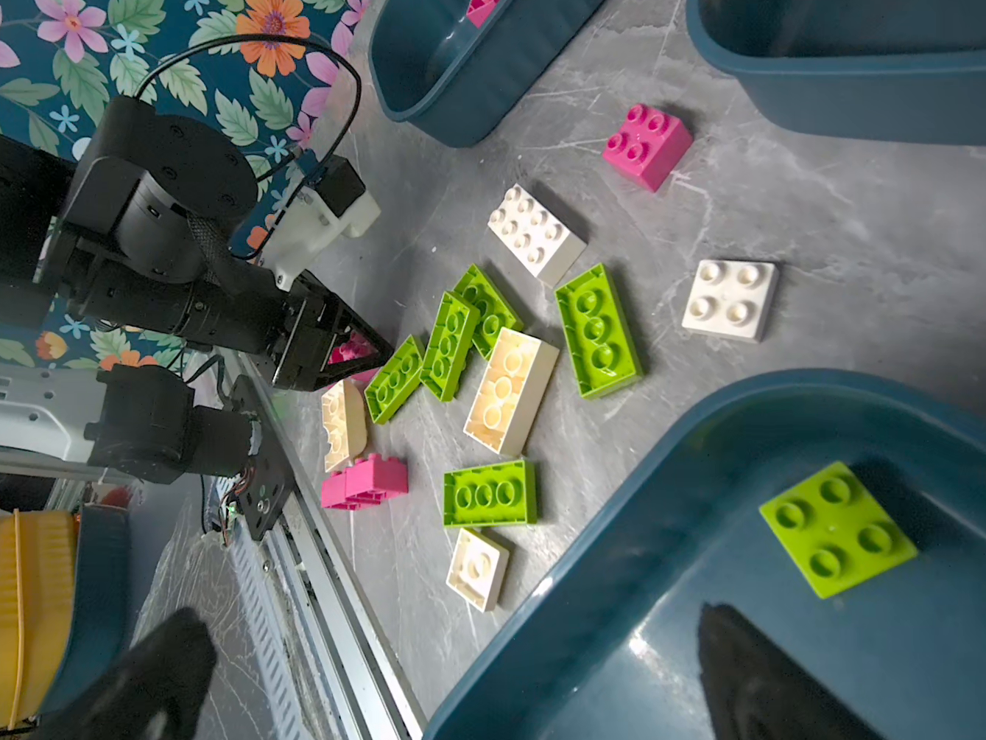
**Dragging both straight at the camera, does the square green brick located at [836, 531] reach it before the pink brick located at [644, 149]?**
yes

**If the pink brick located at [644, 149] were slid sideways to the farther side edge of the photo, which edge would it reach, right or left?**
left

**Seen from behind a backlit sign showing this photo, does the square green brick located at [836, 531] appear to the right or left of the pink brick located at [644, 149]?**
left

